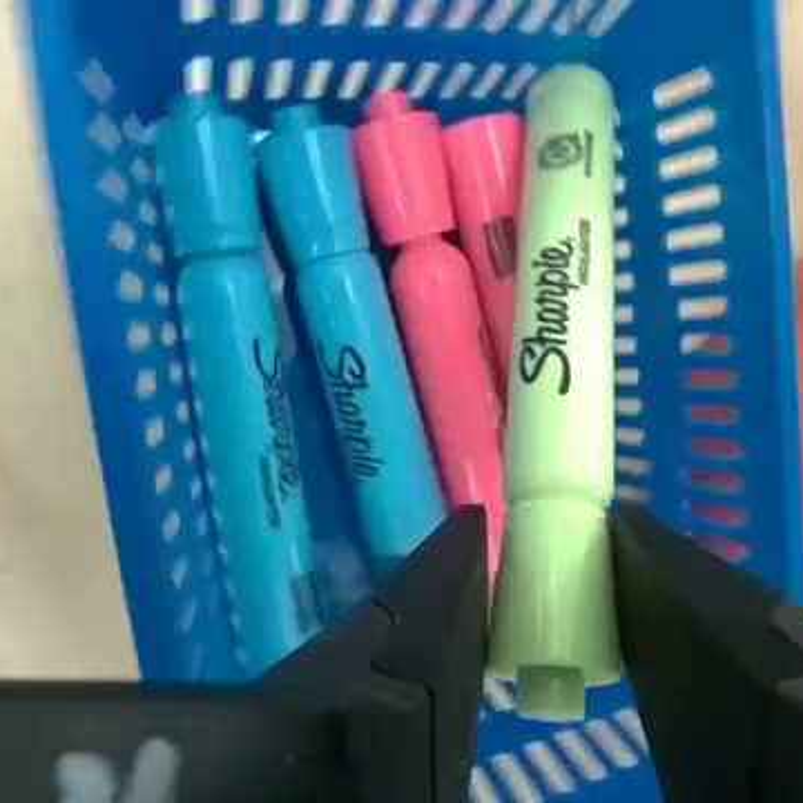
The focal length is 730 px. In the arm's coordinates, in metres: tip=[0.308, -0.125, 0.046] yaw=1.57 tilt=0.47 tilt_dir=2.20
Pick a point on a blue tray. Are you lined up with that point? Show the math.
Blue tray: pixel (723, 266)
Spot straight below the gripper: (549, 529)
Error right in the picture ~ 0.041 m
Error up in the picture ~ 0.042 m
Picture right, in the arm's axes = (cos(yaw), sin(yaw)) = (cos(1.57), sin(1.57)) = (0.001, 1.000)
Picture up, in the arm's axes = (-sin(yaw), cos(yaw)) = (-1.000, 0.001)
Move = error right * picture right + error up * picture up = 0.041 * (0.001, 1.000) + 0.042 * (-1.000, 0.001) = (-0.042, 0.041) m
Target = tip + move = (0.308, -0.125) + (-0.042, 0.041) = (0.266, -0.084) m
Length of the move = sqrt((-0.042)**2 + 0.041**2) = 0.059 m
Lined up (within 0.02 m)? 0.059 >= 0.02, so no
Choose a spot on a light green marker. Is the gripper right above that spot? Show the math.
Light green marker: pixel (558, 335)
Spot straight below the gripper: (549, 529)
Error right in the picture ~ 0.003 m
Error up in the picture ~ 0.029 m
Picture right, in the arm's axes = (cos(yaw), sin(yaw)) = (cos(1.57), sin(1.57)) = (0.001, 1.000)
Picture up, in the arm's axes = (-sin(yaw), cos(yaw)) = (-1.000, 0.001)
Move = error right * picture right + error up * picture up = 0.003 * (0.001, 1.000) + 0.029 * (-1.000, 0.001) = (-0.029, 0.003) m
Target = tip + move = (0.308, -0.125) + (-0.029, 0.003) = (0.279, -0.122) m
Length of the move = sqrt((-0.029)**2 + 0.003**2) = 0.029 m
Lined up (within 0.02 m)? 0.029 >= 0.02, so no
